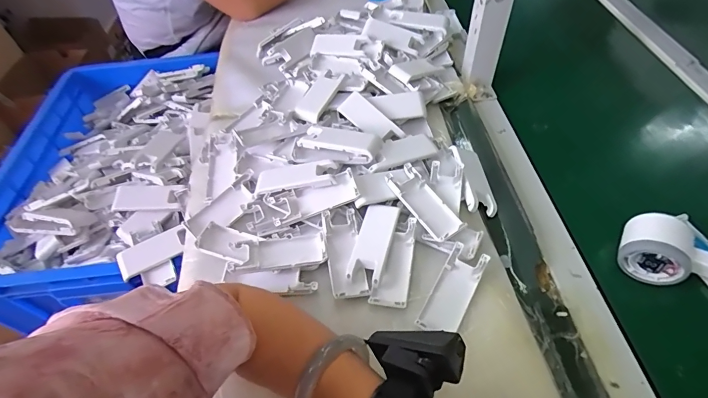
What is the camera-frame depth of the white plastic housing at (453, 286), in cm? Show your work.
Edges: (461, 243), (422, 329)
Physical size across the line of sight ≈ 9.7 cm
Apparent size = √((461 − 422)² + (329 − 243)²) = 94 px
Focal length ≈ 380 px
Distance from the camera = focal length × physical size ÷ apparent size = 380 × 9.7 ÷ 94 = 39.2 cm
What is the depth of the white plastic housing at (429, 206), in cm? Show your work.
Edges: (388, 174), (446, 239)
Physical size across the line of sight ≈ 10.2 cm
Apparent size = √((446 − 388)² + (239 − 174)²) = 87 px
Distance from the camera = focal length × physical size ÷ apparent size = 380 × 10.2 ÷ 87 = 44.6 cm
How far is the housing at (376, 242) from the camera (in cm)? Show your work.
Edges: (399, 208), (372, 289)
Physical size across the line of sight ≈ 9.7 cm
Apparent size = √((399 − 372)² + (289 − 208)²) = 85 px
Distance from the camera = focal length × physical size ÷ apparent size = 380 × 9.7 ÷ 85 = 43.4 cm
